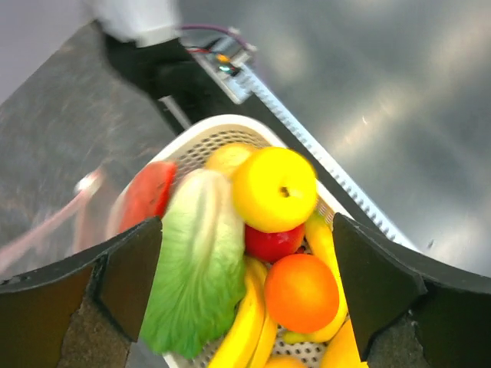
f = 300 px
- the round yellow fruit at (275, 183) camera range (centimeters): 25.9
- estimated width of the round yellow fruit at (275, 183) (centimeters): 7.5
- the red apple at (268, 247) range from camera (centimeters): 32.0
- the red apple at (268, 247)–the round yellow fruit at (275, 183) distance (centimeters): 9.1
